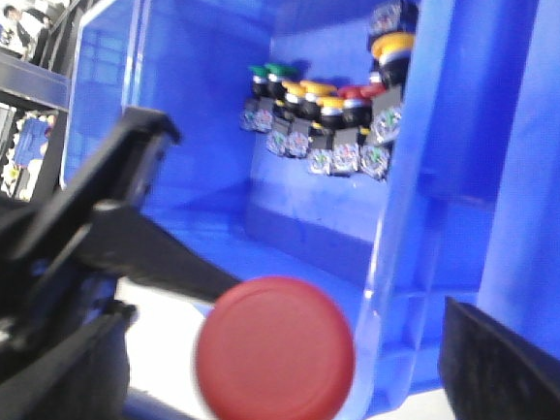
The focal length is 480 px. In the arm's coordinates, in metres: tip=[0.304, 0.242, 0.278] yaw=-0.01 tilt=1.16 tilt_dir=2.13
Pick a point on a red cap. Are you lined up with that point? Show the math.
Red cap: at (275, 356)
Spot straight below the gripper: (286, 345)
Error right in the picture ≈ 0.007 m, after correcting for the viewing angle (in raw pixels, the point is left of the landing spot)
Error up in the picture ≈ -0.005 m
Picture right, in the arm's axes = (cos(yaw), sin(yaw)) = (cos(-0.01), sin(-0.01)) = (1.000, -0.010)
Picture up, in the arm's axes = (-sin(yaw), cos(yaw)) = (0.010, 1.000)
Move = error right * picture right + error up * picture up = 0.007 * (1.000, -0.010) + (-0.005) * (0.010, 1.000) = (0.007, -0.005) m
New position = tip + move = (0.304, 0.242) + (0.007, -0.005) = (0.311, 0.237) m
Length of the move = sqrt(0.007^2 + (-0.005)^2) = 0.009 m
Lined up (within 0.02 m)? 0.009 < 0.02, so yes
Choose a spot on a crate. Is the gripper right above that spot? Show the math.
Crate: at (391, 246)
Spot straight below the gripper: (286, 345)
Error right in the picture ≈ -0.019 m, after correcting for the viewing angle (in raw pixels, the point is right of the landing spot)
Error up in the picture ≈ 0.055 m
Picture right, in the arm's axes = (cos(yaw), sin(yaw)) = (cos(-0.01), sin(-0.01)) = (1.000, -0.010)
Picture up, in the arm's axes = (-sin(yaw), cos(yaw)) = (0.010, 1.000)
Move = error right * picture right + error up * picture up = -0.019 * (1.000, -0.010) + 0.055 * (0.010, 1.000) = (-0.018, 0.055) m
New position = tip + move = (0.304, 0.242) + (-0.018, 0.055) = (0.286, 0.297) m
Length of the move = sqrt((-0.018)^2 + 0.055^2) = 0.058 m
Lined up (within 0.02 m)? 0.058 >= 0.02, so no
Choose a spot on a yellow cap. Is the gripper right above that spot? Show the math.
Yellow cap: at (394, 41)
Spot straight below the gripper: (286, 345)
Error right in the picture ≈ -0.043 m, after correcting for the viewing angle (in raw pixels, the point is right of the landing spot)
Error up in the picture ≈ 0.250 m
Picture right, in the arm's axes = (cos(yaw), sin(yaw)) = (cos(-0.01), sin(-0.01)) = (1.000, -0.010)
Picture up, in the arm's axes = (-sin(yaw), cos(yaw)) = (0.010, 1.000)
Move = error right * picture right + error up * picture up = -0.043 * (1.000, -0.010) + 0.250 * (0.010, 1.000) = (-0.040, 0.250) m
New position = tip + move = (0.304, 0.242) + (-0.040, 0.250) = (0.264, 0.492) m
Length of the move = sqrt((-0.040)^2 + 0.250^2) = 0.253 m
Lined up (within 0.02 m)? 0.253 >= 0.02, so no
